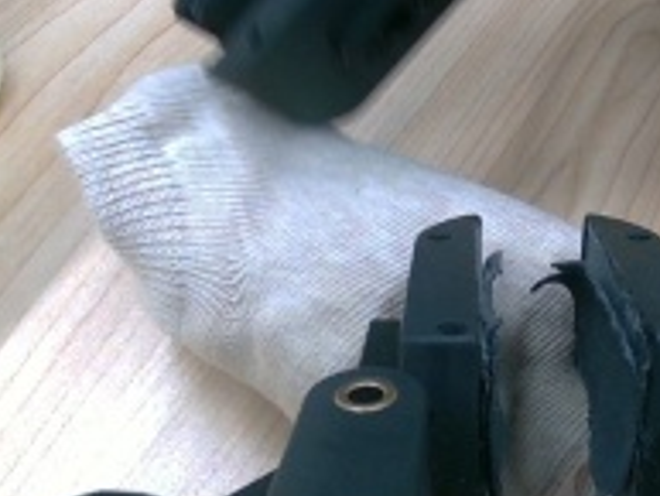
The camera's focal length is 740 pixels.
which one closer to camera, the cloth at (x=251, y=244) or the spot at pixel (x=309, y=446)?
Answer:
That would be the spot at pixel (x=309, y=446).
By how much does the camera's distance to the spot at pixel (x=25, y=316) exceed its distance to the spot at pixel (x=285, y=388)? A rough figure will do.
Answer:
The gap is 4 cm.
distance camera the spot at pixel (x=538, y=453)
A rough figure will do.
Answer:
About 9 cm from the camera.
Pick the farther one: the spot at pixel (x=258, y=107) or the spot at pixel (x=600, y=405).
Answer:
That's the spot at pixel (x=258, y=107).
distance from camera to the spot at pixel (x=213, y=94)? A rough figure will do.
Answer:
About 11 cm.
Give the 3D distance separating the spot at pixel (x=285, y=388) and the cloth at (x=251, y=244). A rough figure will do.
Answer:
I get 2 cm.
